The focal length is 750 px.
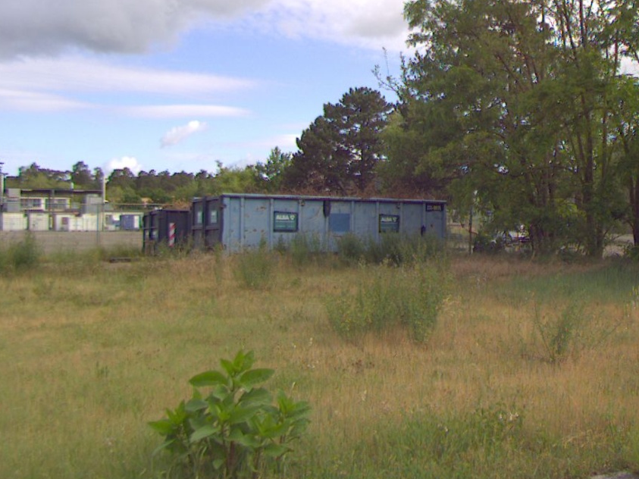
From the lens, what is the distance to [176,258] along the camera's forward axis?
1605 centimetres

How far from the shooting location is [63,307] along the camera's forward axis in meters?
11.9

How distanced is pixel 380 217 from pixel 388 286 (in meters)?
10.7

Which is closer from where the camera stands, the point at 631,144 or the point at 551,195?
the point at 631,144

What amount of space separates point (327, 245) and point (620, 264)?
7.83 metres

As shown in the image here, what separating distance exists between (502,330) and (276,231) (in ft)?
34.3

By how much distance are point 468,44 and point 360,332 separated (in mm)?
9987

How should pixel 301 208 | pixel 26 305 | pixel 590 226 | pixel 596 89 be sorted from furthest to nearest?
pixel 301 208 → pixel 590 226 → pixel 596 89 → pixel 26 305

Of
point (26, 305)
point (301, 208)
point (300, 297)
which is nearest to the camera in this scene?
point (300, 297)

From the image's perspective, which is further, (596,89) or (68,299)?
(596,89)

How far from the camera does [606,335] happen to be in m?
8.63

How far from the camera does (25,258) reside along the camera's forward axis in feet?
51.5

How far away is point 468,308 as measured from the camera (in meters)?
10.8

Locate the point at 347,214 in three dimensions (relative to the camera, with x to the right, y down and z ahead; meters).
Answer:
(0.77, -0.64, 19.90)

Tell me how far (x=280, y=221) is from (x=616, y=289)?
9.49 m

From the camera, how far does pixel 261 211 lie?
1888 cm

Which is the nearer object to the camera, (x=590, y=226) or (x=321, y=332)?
(x=321, y=332)

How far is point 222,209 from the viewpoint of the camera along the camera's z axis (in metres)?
18.5

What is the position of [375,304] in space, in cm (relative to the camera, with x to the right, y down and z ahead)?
(69, 75, 902)

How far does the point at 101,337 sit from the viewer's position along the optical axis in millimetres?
9262

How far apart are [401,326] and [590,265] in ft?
21.7

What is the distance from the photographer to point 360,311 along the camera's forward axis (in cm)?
920

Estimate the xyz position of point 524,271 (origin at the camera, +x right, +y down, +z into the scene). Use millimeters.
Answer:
(3947, 611, 14003)
